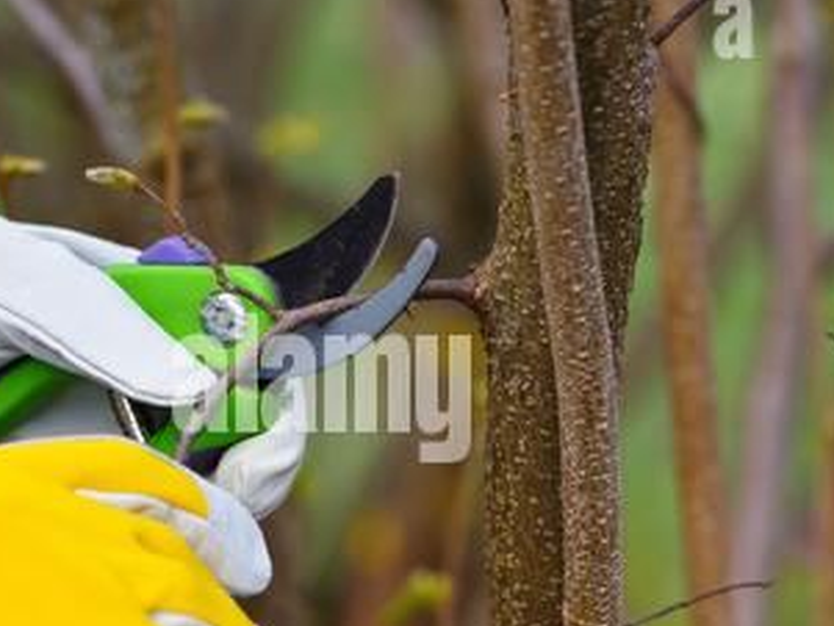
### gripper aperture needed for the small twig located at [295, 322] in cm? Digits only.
0.6

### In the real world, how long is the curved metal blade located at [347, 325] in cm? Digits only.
6.8

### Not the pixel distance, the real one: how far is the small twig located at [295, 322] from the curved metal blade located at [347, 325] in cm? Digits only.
2.4

